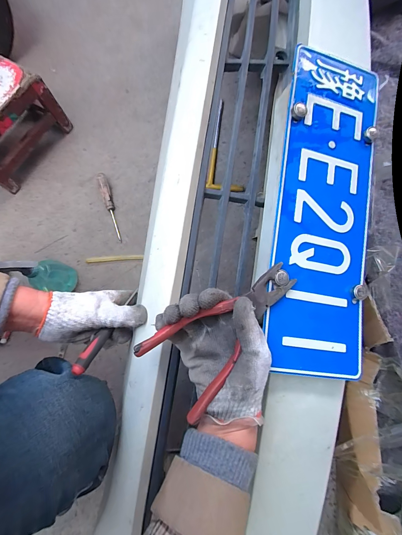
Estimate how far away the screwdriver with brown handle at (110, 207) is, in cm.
70.7
